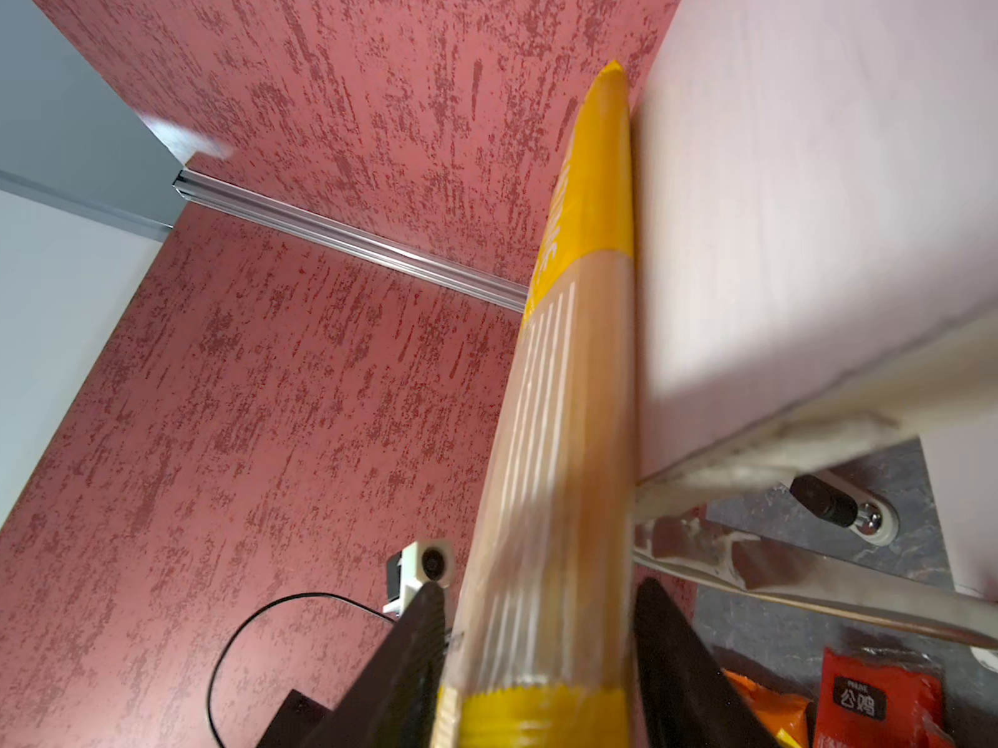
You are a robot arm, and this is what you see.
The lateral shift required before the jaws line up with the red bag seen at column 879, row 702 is 27 cm to the right.
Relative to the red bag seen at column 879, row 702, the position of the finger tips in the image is higher.
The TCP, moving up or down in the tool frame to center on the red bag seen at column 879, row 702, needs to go 27 cm down.
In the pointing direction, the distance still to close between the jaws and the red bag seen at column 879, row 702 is 11 cm.
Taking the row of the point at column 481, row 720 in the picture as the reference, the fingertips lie above it.
